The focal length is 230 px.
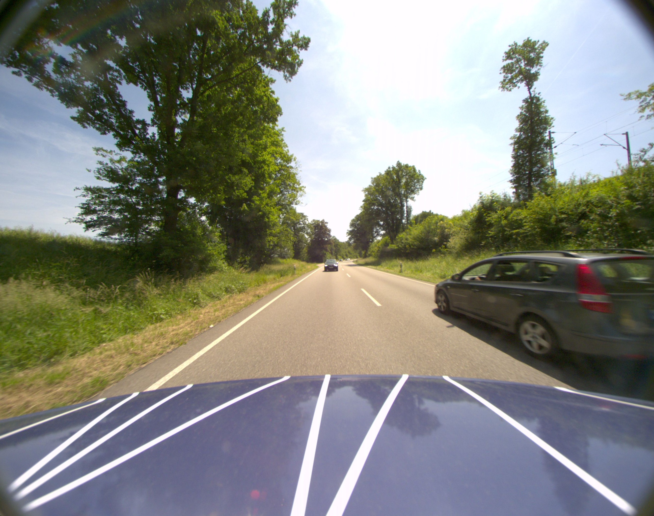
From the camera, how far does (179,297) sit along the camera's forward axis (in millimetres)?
7485

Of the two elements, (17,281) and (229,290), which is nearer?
(17,281)

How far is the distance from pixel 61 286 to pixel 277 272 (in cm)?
1345

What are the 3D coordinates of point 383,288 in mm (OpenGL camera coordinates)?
(2883, -1455, -11901)

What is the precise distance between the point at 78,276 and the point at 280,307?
6655 mm

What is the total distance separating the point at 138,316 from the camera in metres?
6.22

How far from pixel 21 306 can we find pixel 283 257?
4426 centimetres

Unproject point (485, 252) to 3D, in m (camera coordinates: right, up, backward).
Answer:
(11.60, 0.60, -16.99)

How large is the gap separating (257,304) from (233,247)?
38.1ft

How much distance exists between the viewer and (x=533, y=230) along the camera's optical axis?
571 inches

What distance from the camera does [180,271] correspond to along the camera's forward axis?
11.9 metres

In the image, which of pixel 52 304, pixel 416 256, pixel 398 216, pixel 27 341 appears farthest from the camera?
pixel 398 216

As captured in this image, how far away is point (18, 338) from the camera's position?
368 centimetres

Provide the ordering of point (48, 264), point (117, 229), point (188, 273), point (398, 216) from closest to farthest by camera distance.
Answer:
point (48, 264) < point (117, 229) < point (188, 273) < point (398, 216)

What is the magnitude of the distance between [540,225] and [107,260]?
24.7 metres

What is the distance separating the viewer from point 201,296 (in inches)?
343

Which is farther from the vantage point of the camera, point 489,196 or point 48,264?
point 489,196

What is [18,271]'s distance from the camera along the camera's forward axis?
21.2ft

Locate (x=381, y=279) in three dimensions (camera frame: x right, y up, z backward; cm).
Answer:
(390, -140, -1670)

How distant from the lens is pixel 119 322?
18.4ft

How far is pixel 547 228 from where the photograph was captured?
14.1 metres

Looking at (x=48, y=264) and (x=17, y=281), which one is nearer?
(x=17, y=281)

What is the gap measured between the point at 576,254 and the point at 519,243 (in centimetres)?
491
